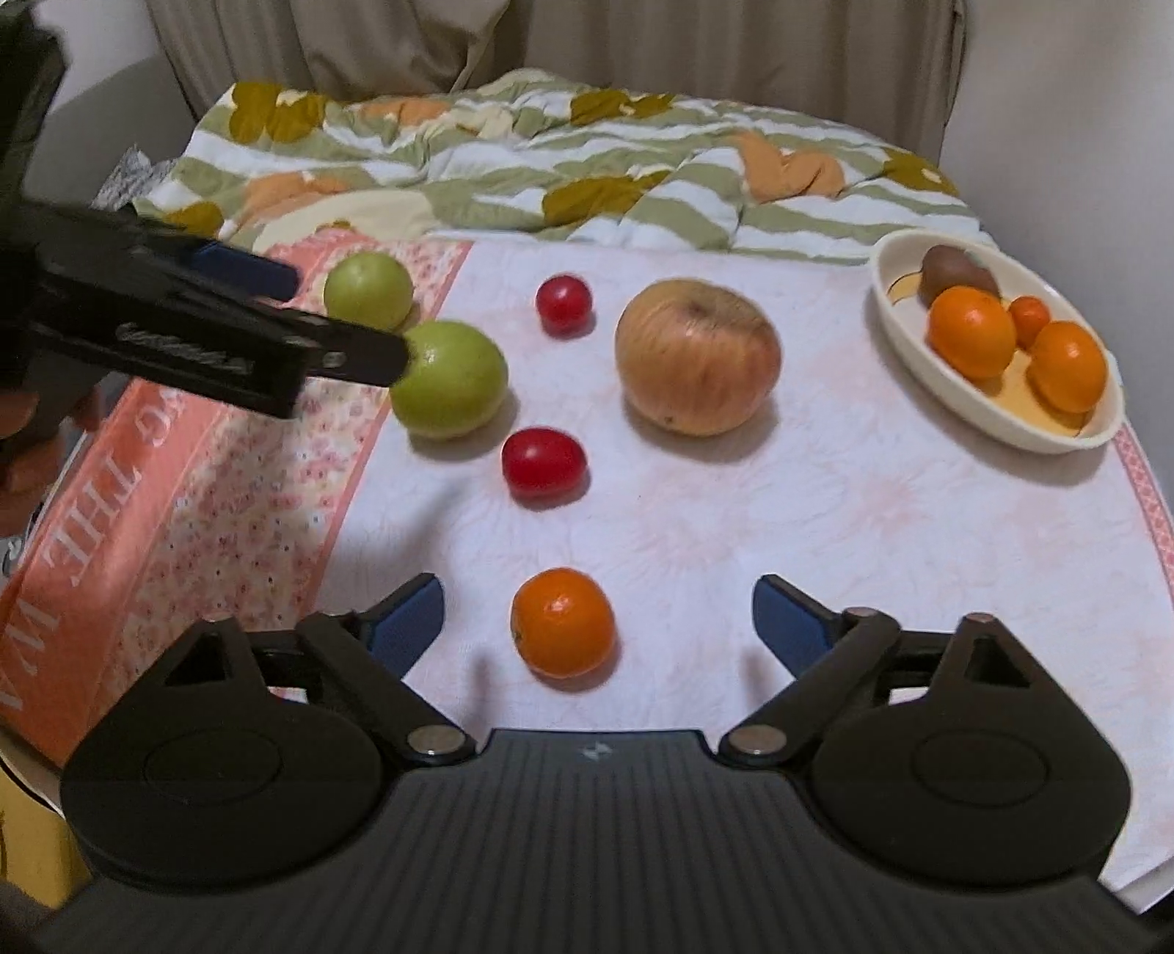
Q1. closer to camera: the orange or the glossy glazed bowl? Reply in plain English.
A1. The orange, it seems.

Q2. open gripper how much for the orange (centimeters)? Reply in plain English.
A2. Looks like 3.4 centimetres.

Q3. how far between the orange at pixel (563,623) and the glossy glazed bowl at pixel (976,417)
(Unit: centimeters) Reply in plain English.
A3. Around 22.6 centimetres.

